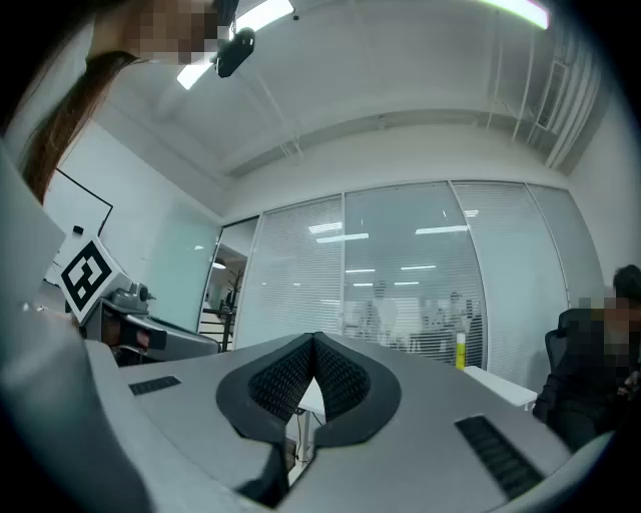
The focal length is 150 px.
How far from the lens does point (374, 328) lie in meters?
0.983

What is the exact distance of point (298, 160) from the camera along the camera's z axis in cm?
204.4

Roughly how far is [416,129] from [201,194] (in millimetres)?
3347

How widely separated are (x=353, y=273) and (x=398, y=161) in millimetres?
1348

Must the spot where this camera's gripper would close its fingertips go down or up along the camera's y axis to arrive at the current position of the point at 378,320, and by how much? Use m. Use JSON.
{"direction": "down", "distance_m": 0.398}

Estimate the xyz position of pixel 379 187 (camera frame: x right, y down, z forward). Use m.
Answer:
(0.592, -0.695, 1.388)

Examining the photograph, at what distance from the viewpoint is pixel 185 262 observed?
1.669m

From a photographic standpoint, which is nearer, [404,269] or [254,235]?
[404,269]

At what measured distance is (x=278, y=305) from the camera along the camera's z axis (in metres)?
1.312

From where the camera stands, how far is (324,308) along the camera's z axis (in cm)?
115.7

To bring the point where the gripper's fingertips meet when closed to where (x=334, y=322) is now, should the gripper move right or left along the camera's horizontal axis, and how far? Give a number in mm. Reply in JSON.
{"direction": "right", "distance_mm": 111}

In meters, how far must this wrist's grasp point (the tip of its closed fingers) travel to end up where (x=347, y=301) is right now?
1.079

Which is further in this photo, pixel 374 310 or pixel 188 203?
pixel 188 203

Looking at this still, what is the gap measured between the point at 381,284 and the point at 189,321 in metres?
2.395

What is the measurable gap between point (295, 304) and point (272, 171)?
2.077 m

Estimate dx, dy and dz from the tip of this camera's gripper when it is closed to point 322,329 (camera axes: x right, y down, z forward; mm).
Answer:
(21, 503, 992)

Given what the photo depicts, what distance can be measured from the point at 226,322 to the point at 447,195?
9.260ft

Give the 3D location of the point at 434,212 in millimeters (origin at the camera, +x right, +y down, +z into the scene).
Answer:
(980, -379, 1096)

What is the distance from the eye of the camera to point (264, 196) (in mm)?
1995

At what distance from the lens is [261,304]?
1.380 meters

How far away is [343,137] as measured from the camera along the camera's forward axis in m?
1.923

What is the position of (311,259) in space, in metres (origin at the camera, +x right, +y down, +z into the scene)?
(-0.075, 0.019, 1.368)

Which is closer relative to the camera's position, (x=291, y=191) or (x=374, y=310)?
(x=374, y=310)

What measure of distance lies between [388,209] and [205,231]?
2.451m

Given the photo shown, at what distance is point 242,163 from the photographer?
216.9cm

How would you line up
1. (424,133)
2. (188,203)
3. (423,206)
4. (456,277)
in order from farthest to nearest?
(188,203), (424,133), (423,206), (456,277)

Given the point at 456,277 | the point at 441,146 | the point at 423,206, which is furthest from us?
the point at 441,146
